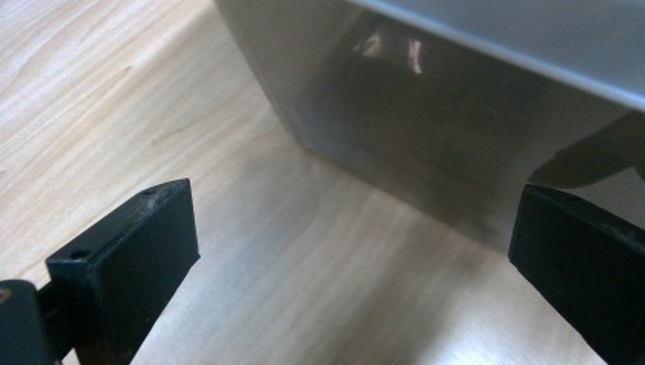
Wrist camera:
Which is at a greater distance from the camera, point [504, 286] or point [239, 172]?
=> Point [239, 172].
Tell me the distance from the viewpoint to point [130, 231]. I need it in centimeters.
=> Approx. 6.4 centimetres.
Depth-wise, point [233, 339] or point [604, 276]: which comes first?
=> Point [604, 276].
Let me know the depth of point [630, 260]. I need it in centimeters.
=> Approx. 6.0 centimetres.
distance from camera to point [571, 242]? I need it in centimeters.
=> Approx. 7.1 centimetres.
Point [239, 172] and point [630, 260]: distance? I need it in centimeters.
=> Approx. 15.3 centimetres.
